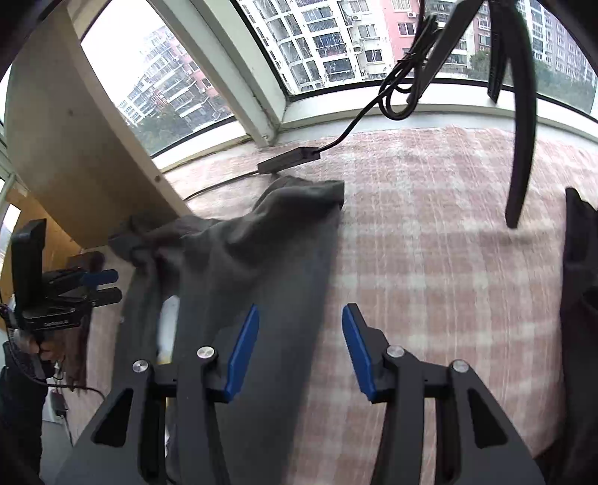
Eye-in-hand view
How far apart are the point at (411, 119) and the point at (245, 152) in real space, point to point? Roughly is fine.
=> 189 mm.
How far is the point at (259, 260) from where the picture was taken? Roughly is fine.
=> 164 mm.
From the camera, how far is the point at (222, 191)? Roughly is fine.
=> 234 mm.
